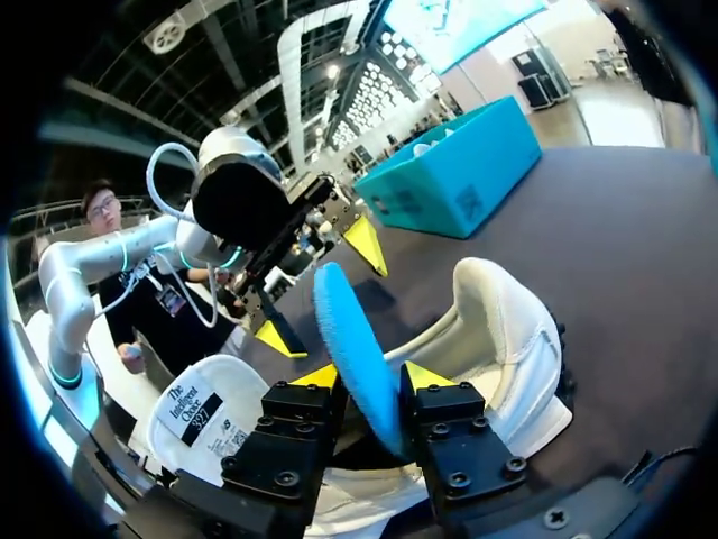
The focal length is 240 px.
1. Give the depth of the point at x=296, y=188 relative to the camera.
The point at x=296, y=188 sits about 18.4 centimeters away.
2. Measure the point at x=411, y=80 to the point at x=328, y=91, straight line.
Roughly 266.6 centimeters in a straight line.
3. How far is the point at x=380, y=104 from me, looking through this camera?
Maybe 592.2 centimeters.
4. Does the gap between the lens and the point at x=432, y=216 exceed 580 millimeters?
Nope.
